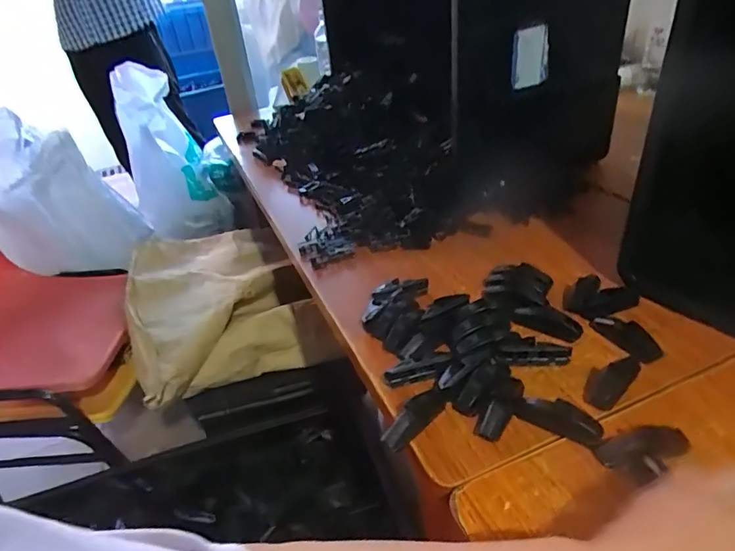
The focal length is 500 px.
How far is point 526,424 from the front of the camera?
450mm

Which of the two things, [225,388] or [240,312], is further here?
[240,312]

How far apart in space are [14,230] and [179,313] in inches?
15.21

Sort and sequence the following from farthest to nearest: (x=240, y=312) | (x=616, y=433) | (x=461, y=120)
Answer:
(x=240, y=312)
(x=461, y=120)
(x=616, y=433)

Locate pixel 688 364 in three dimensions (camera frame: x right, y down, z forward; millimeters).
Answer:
(316, 88, 496)

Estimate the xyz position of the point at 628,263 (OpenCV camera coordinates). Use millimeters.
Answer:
(303, -13, 585)

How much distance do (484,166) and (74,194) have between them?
0.830 m

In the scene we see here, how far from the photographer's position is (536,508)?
388 millimetres

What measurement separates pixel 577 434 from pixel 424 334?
17.7 cm

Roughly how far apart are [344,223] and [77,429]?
60.5 centimetres

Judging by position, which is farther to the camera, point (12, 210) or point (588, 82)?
point (12, 210)

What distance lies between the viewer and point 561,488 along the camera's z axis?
15.61 inches

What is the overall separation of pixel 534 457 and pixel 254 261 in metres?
0.807

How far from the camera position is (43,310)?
1073 mm

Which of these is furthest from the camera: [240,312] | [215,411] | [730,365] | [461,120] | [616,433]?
[240,312]

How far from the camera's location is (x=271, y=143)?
1007mm

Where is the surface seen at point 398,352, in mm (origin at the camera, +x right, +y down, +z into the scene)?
(32, 82, 533)

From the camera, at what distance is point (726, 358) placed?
0.498 meters

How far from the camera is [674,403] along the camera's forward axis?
0.459 metres

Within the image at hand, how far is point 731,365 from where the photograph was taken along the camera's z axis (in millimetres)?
490

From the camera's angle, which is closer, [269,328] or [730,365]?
[730,365]

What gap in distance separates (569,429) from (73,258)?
3.413ft

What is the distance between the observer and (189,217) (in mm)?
1478
